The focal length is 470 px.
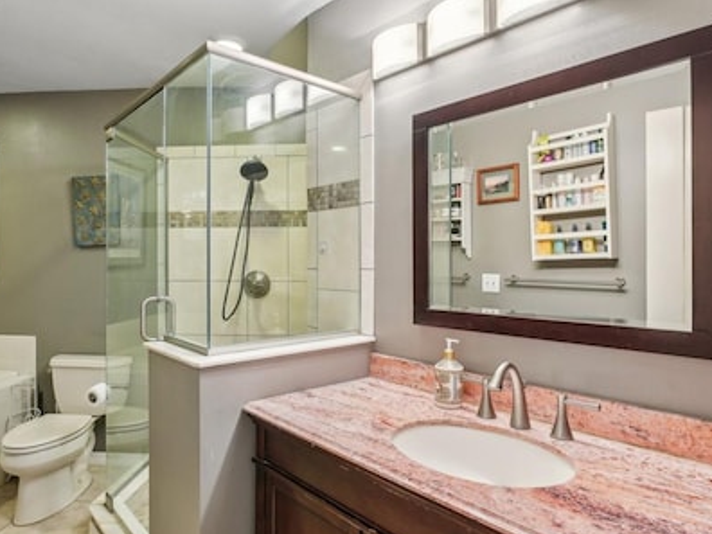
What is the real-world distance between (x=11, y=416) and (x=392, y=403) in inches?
100

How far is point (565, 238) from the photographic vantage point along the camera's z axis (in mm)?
1284

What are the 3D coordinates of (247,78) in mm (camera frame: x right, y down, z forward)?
(-407, -699, 1675)

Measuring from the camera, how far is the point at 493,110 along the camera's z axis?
4.67 feet

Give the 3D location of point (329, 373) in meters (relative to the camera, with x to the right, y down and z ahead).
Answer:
(-0.10, 0.37, 1.65)

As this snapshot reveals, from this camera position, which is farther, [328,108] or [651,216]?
[328,108]

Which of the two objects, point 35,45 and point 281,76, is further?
point 35,45

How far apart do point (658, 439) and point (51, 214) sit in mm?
3399

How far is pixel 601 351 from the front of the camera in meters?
1.24

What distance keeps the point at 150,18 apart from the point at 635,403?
2.37 m

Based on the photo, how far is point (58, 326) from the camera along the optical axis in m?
3.00

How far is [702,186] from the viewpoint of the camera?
1.06 meters

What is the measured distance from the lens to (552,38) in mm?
1297

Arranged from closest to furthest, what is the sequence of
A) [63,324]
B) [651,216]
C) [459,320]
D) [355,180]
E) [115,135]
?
1. [651,216]
2. [459,320]
3. [355,180]
4. [115,135]
5. [63,324]

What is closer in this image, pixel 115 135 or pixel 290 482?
pixel 290 482

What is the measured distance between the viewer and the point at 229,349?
149 cm

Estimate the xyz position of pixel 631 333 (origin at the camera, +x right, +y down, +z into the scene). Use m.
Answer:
(0.65, 0.16, 1.17)

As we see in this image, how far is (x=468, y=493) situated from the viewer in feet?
2.92

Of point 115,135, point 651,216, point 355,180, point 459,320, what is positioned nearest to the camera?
point 651,216

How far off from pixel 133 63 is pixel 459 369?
8.12 ft

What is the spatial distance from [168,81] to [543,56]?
1290 mm

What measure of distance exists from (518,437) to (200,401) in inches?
34.0

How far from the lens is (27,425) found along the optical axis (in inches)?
96.7
